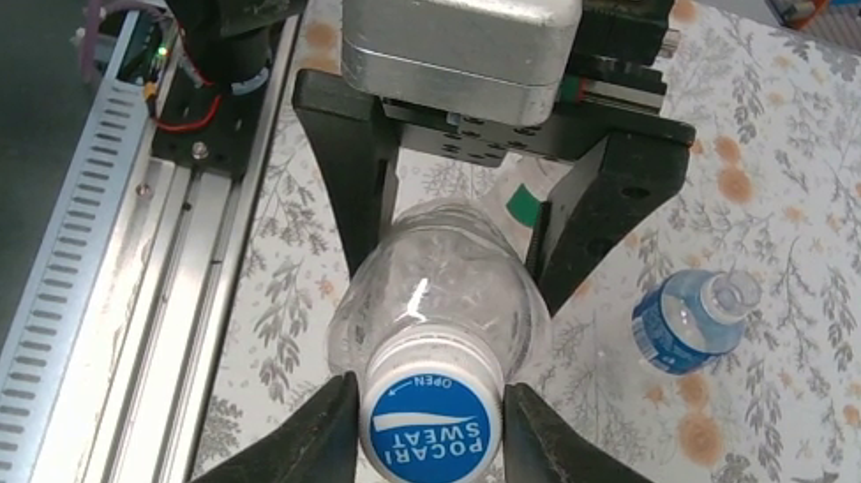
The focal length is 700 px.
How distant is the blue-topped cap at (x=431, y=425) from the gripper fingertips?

1 cm

